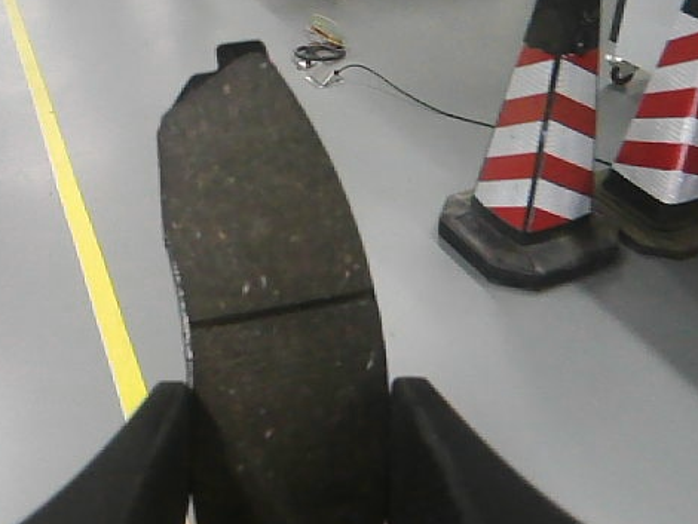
Input: Pixel <204, 37> — depth?
Output: around 2.89 m
Input: how far is it pixel <21, 333> to pixel <582, 171>
Output: around 1.28 m
Input: When you look at this picture and think about how far things are from the camera, which would you say is nearer, pixel <61, 97> or pixel <582, 171>?
Output: pixel <582, 171>
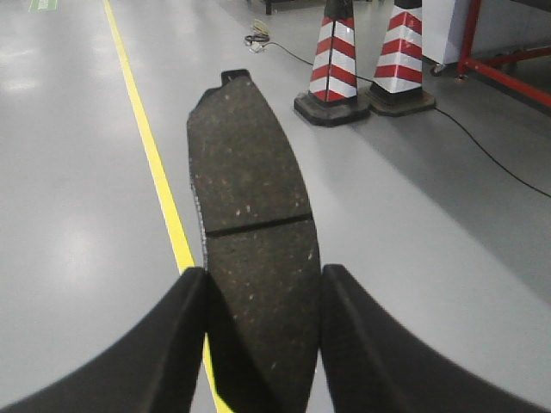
Input: Pixel <437, 195> — depth?
Output: around 1.72 m
Input: how far is it pixel <155, 242> to pixel <32, 377>
Output: around 0.55 m
Input: When you look at this picture and think about how far things are from the camera, which would you say is nearer, pixel <461, 322> or pixel <96, 69>?
Output: pixel <461, 322>
